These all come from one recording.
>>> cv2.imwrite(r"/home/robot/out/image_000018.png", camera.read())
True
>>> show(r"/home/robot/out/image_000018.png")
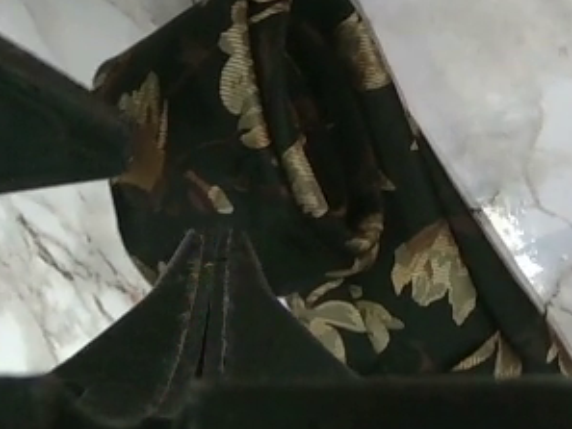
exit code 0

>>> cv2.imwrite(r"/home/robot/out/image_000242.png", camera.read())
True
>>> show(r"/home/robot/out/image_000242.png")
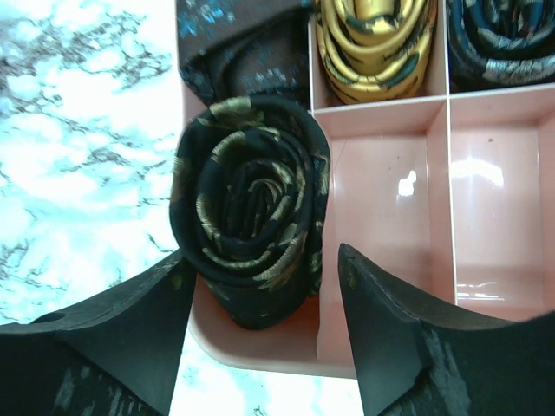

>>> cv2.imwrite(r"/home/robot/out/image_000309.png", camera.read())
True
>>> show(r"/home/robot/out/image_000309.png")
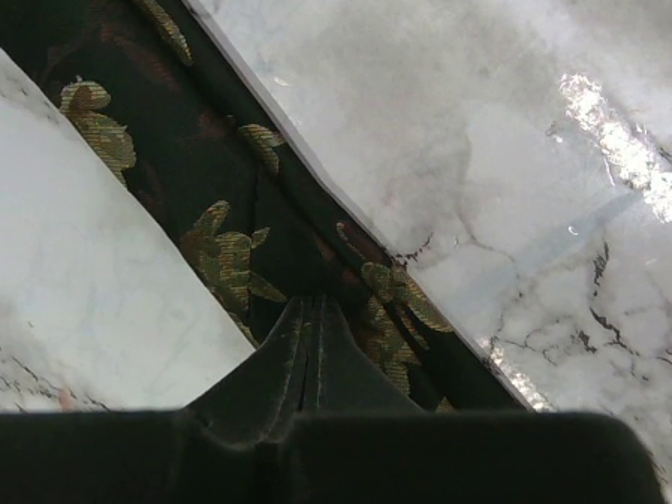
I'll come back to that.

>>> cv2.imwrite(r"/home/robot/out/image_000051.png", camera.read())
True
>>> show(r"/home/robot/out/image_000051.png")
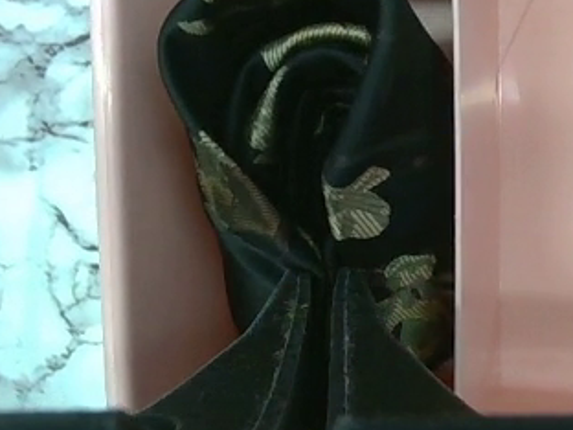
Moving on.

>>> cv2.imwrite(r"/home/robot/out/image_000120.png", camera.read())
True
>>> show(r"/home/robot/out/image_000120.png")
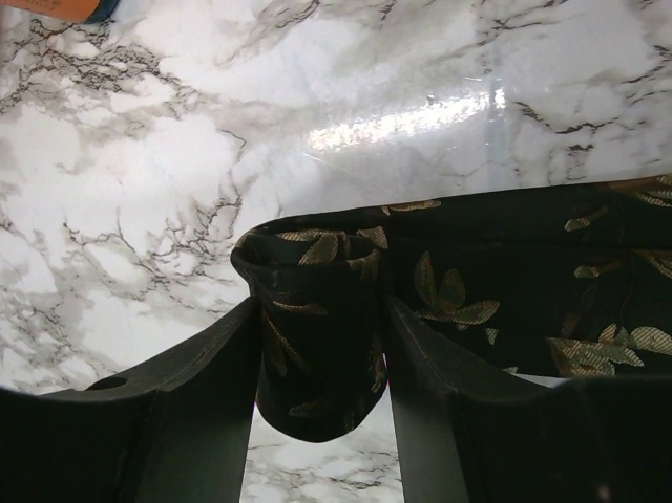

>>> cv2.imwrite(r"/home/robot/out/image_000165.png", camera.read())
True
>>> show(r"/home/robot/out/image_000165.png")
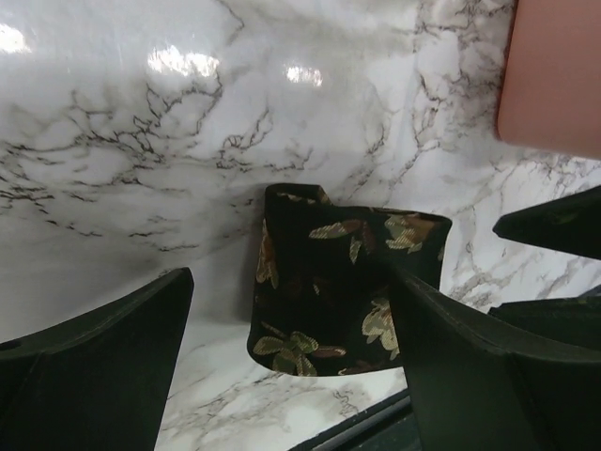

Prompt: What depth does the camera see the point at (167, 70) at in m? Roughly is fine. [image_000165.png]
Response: 0.14m

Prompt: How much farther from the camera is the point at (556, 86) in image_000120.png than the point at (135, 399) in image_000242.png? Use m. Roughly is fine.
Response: 0.05m

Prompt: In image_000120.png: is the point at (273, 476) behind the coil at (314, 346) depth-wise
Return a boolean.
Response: true

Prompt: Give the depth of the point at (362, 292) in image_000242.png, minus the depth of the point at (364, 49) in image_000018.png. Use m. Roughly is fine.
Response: -0.09m

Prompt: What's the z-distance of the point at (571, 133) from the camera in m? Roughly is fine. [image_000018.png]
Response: 0.19m

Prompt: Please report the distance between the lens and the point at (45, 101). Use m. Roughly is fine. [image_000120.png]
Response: 0.25m

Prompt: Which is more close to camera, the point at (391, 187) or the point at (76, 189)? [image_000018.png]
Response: the point at (391, 187)

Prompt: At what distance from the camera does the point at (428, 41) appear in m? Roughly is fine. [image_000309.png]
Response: 0.13m

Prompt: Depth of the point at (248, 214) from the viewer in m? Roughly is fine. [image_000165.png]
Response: 0.18m

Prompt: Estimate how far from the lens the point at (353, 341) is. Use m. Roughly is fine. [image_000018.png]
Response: 0.21m

